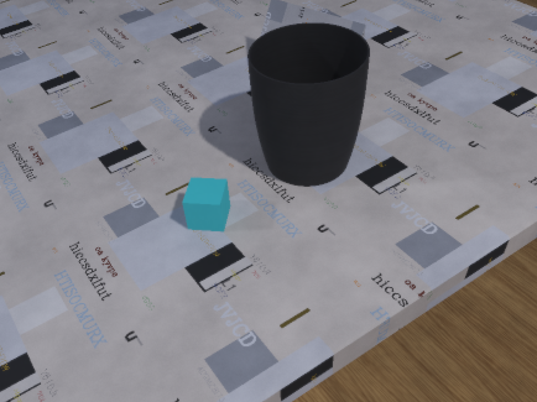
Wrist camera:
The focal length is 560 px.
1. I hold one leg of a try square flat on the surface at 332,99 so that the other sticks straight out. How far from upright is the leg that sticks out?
89°
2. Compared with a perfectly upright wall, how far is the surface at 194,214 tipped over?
0°
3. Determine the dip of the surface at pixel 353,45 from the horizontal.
90°
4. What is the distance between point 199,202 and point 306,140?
9 centimeters
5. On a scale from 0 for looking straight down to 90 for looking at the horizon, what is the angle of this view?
47°
